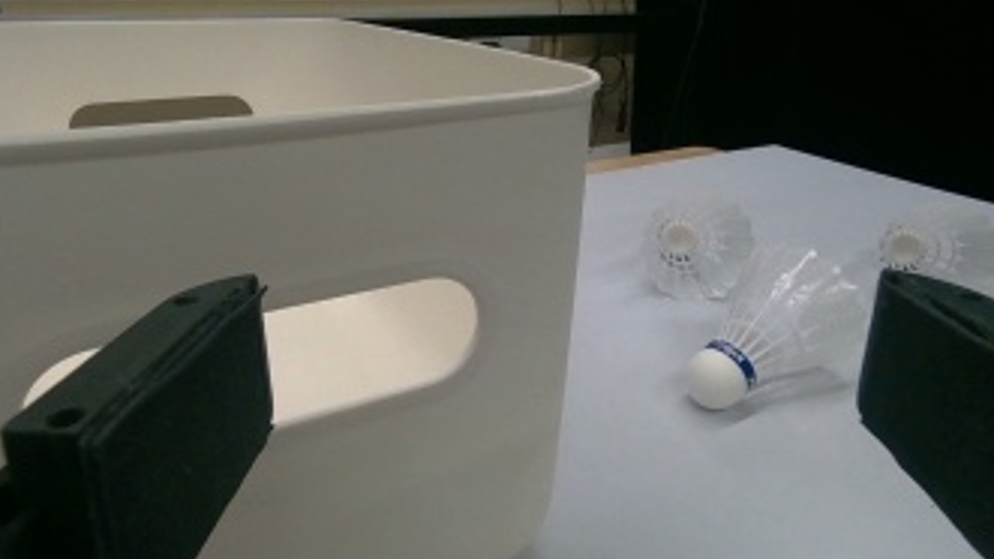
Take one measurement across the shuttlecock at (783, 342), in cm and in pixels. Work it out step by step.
Physical size ≈ 5.1 cm
Opposite edges: (727, 310), (823, 366)
Size in the image = √((823 − 727)² + (366 − 310)²) = 111 px
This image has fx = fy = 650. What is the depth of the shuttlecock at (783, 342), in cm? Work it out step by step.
Depth = focal length × physical size / size in the image = 650 × 5.1 / 111 = 29.9 cm
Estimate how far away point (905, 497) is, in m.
0.234
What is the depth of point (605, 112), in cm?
181.9
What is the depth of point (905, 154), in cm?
107.9
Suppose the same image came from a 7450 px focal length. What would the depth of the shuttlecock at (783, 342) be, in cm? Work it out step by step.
Depth = focal length × physical size / size in the image = 7450 × 5.1 / 111 = 342.3 cm
